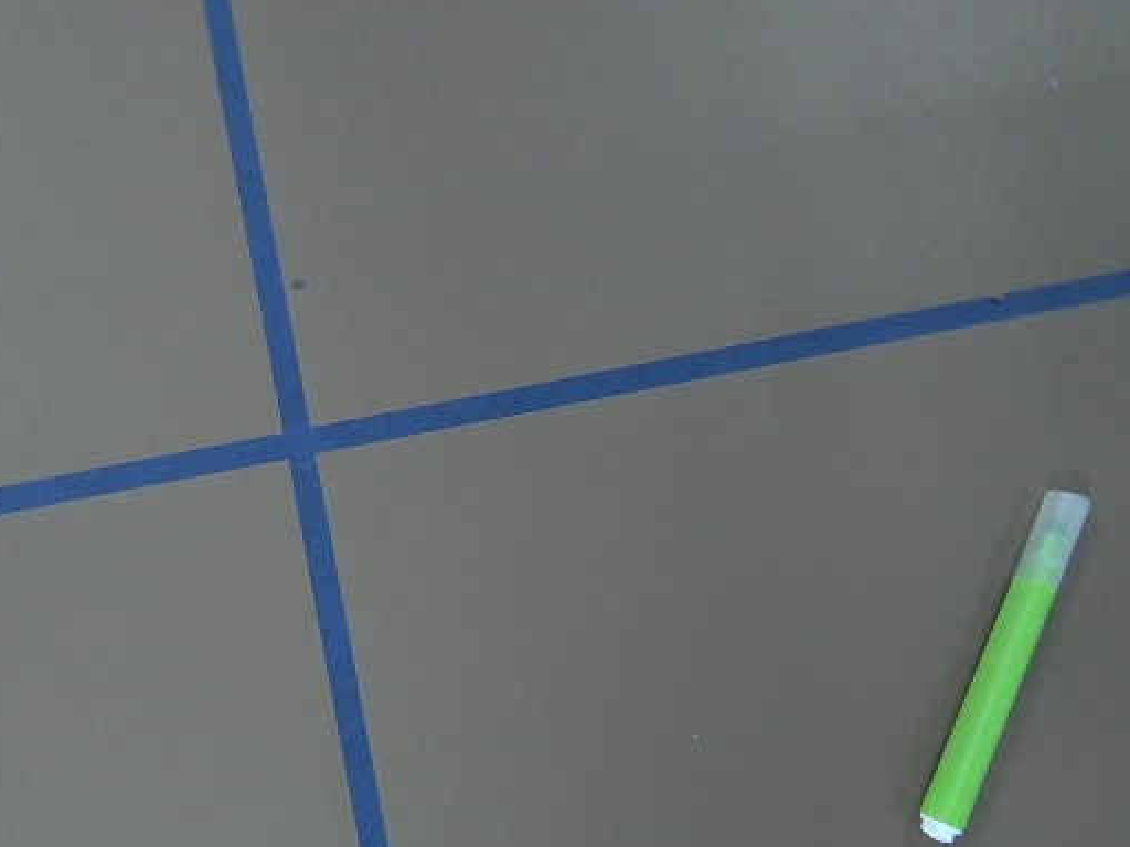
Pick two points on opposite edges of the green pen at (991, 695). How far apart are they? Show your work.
Real span ~ 13.4 cm
Edge pixels: (934, 839), (1071, 495)
Span in pixels = sqrt((1071 - 934)**2 + (839 - 495)**2) = 370 px
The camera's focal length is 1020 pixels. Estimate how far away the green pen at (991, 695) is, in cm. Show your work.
Depth = focal length * real span / span in pixels = 1020 * 13.4 / 370 = 36.9 cm
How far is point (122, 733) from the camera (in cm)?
37.2
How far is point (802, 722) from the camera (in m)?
0.378
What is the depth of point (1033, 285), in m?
0.392
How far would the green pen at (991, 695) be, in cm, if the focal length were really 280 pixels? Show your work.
Depth = focal length * real span / span in pixels = 280 * 13.4 / 370 = 10.1 cm
